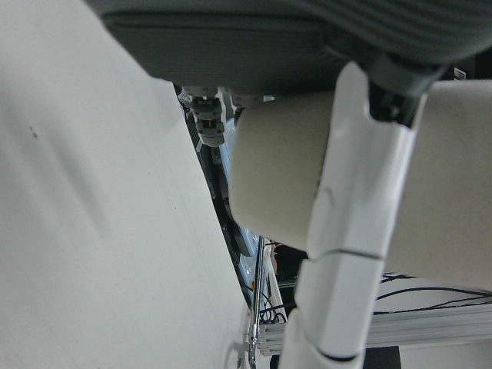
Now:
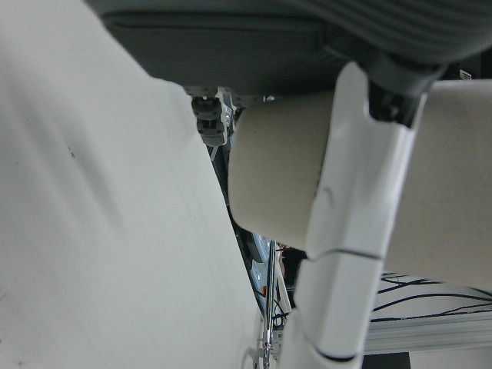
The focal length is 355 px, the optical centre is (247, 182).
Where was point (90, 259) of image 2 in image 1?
[53, 246]
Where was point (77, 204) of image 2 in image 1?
[39, 187]
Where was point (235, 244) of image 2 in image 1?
[221, 237]
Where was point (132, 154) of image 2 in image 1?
[105, 139]
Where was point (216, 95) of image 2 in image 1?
on the gripper
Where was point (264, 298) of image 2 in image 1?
[252, 292]
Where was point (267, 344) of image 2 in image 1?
[254, 338]
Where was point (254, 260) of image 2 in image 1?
[242, 255]
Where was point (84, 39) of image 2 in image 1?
[52, 16]
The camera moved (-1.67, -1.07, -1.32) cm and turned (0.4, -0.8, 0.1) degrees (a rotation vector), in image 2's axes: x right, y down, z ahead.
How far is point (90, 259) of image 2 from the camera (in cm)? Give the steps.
Same point in image 1: (53, 246)
Lens distortion: small
Without the rotation = (53, 246) rotated by (-0.4, 0.8, -0.1) degrees = (59, 248)
Disparity in x = 59 − 90 = -31 px
Pixels from centre = 59 − 247 = -188 px
Depth = (focal length × move right − pixels from centre × move ahead) / disparity = (355 × (-1.67) − (-188) × (-1.32)) / (-31) = (-592.85 − 248.16) / (-31) = -841.01 / (-31) = 27.1 cm
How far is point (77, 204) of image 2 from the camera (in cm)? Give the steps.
Same point in image 1: (39, 187)
Lens distortion: small
Without the rotation = (39, 187) rotated by (-0.4, 0.8, -0.1) degrees = (46, 190)
Disparity in x = 46 − 77 = -31 px
Pixels from centre = 46 − 247 = -201 px
Depth = (focal length × move right − pixels from centre × move ahead) / disparity = (355 × (-1.67) − (-201) × (-1.32)) / (-31) = (-592.85 − 265.32) / (-31) = -858.17 / (-31) = 27.7 cm
